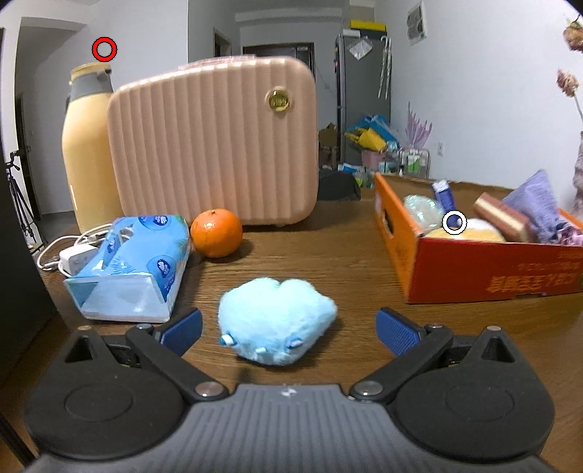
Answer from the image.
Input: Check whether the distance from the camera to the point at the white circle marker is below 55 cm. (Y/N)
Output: Y
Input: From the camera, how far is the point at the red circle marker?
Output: 179.4 cm
